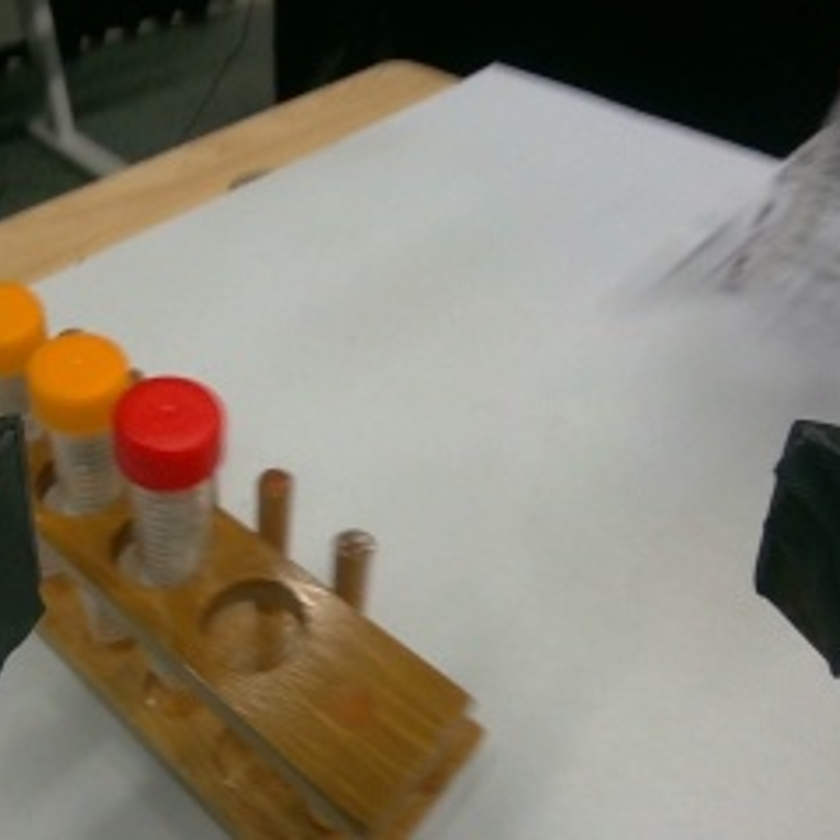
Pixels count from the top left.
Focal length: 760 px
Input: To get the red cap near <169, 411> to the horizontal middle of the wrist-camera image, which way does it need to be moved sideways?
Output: right
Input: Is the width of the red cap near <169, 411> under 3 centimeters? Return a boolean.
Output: True
